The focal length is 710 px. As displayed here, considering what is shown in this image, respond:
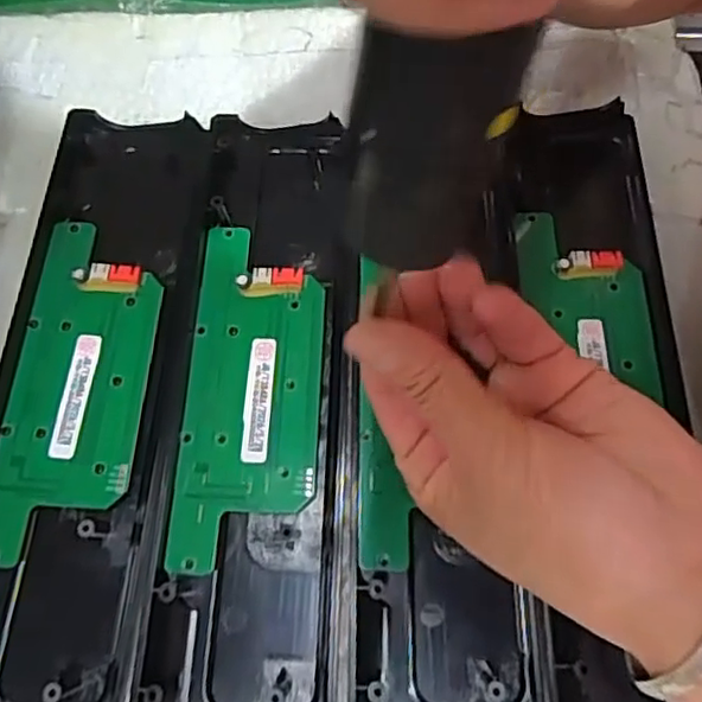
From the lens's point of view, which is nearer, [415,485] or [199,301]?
[415,485]

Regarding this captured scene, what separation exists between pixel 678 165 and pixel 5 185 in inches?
12.95

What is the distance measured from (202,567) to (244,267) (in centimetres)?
11.9

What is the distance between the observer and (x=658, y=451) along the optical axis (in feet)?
0.687

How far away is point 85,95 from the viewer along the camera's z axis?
34.0 cm

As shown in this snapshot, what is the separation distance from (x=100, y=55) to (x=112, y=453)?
0.674 ft

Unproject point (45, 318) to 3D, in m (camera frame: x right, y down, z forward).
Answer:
(-0.131, -0.018, 0.307)

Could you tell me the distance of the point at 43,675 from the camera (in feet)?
0.931

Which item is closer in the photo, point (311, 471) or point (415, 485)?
point (415, 485)

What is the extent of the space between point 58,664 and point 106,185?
0.195 metres

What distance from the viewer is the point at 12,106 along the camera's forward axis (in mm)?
341

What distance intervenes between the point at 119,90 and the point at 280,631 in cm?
25.7

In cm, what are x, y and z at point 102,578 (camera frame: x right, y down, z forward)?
(-9.5, 8.0, 29.3)

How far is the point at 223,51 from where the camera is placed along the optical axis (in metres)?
0.349

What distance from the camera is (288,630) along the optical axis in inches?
11.33

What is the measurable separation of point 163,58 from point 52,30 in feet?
0.211

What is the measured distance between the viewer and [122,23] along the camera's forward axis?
35.5cm

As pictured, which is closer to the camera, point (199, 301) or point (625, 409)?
point (625, 409)

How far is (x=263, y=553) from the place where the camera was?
29.3 centimetres

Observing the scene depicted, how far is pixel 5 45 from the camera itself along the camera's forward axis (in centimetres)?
34.9

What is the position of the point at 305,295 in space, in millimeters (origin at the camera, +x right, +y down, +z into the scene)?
(-20, -28, 307)
